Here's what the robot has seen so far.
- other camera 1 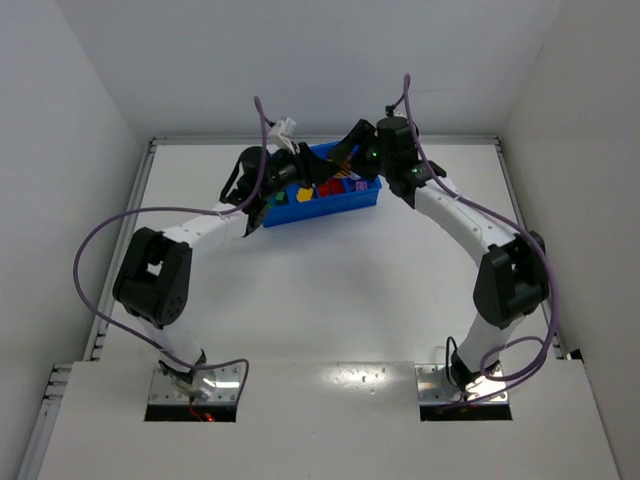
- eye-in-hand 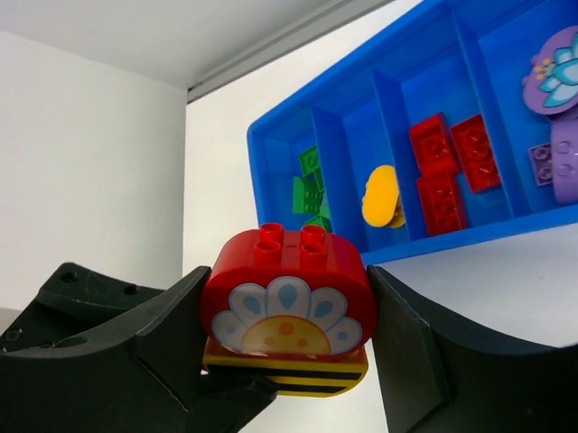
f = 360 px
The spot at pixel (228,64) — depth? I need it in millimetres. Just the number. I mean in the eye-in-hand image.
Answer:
655
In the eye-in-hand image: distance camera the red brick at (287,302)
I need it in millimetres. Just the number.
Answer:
117
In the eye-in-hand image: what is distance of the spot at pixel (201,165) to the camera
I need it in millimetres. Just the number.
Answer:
685
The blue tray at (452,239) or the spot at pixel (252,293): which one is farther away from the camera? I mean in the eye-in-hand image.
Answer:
blue tray at (452,239)
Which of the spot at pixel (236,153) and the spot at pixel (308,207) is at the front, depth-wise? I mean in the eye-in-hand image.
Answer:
spot at pixel (308,207)
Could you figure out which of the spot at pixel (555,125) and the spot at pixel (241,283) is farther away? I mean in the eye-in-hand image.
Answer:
spot at pixel (555,125)
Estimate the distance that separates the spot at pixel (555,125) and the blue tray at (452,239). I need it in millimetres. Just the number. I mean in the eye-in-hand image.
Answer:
110
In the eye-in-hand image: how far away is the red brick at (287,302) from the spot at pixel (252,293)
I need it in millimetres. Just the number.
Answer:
12
